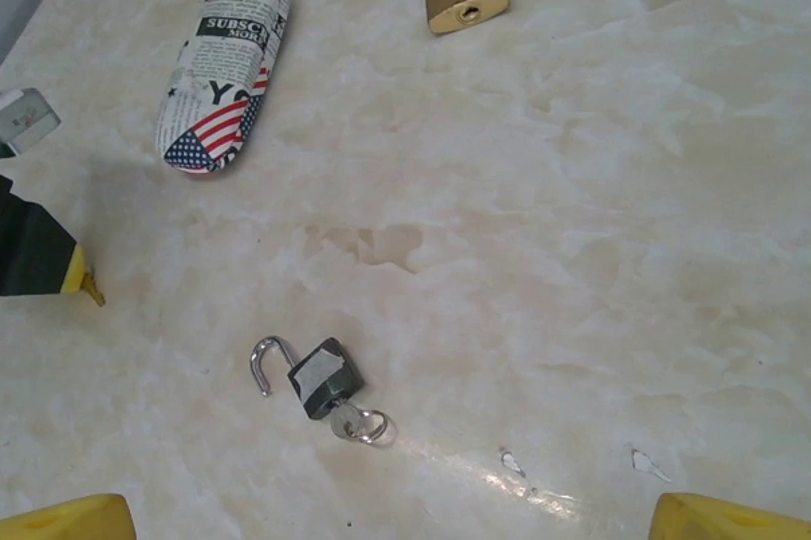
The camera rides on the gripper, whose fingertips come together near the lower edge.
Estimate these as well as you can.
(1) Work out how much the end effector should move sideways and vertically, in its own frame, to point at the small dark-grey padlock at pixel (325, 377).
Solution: left by 3.1 cm, down by 6.4 cm
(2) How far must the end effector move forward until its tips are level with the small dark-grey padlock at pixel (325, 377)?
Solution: 15.2 cm
